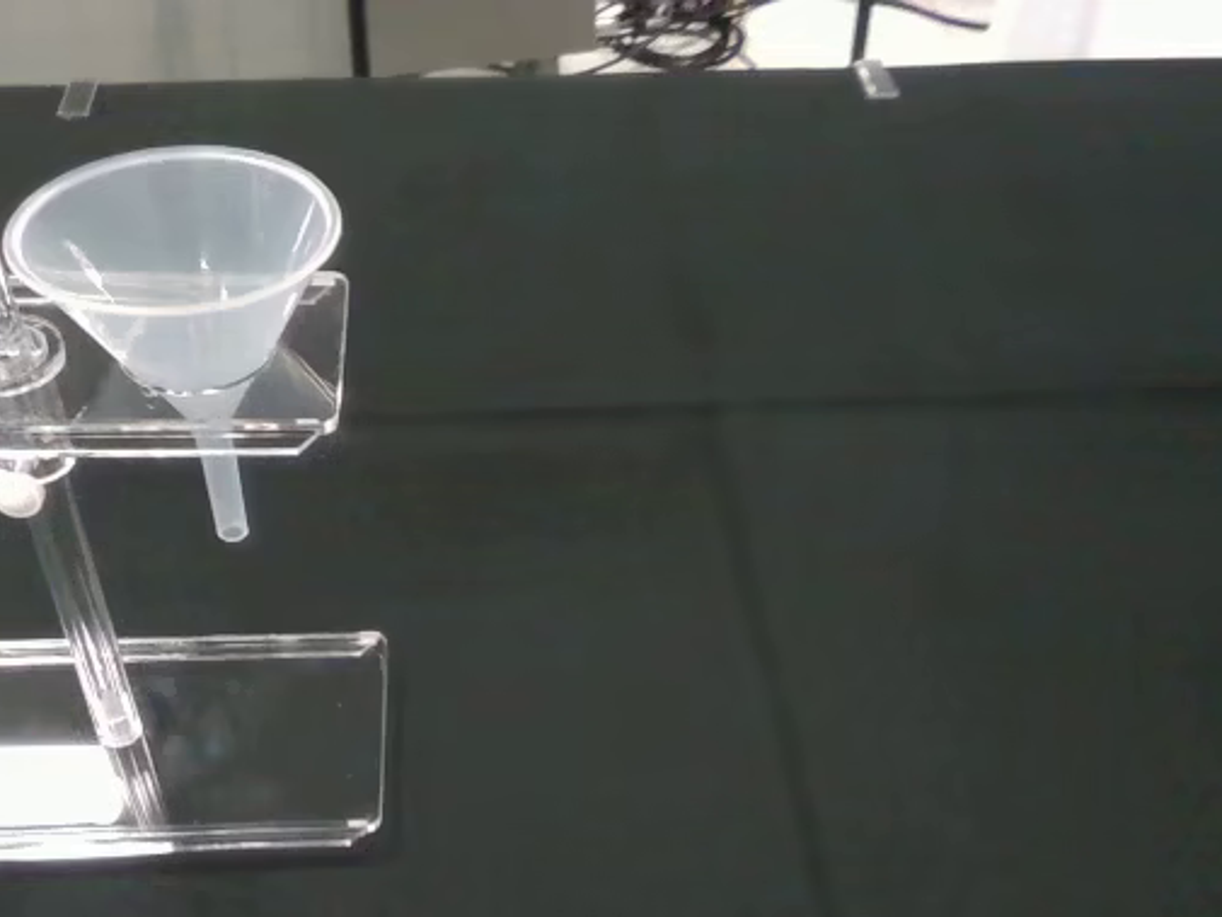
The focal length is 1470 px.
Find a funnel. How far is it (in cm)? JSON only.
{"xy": [182, 252], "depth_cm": 43.4}
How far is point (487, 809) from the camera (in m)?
0.542
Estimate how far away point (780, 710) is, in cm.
57.8
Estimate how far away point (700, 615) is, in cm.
61.4
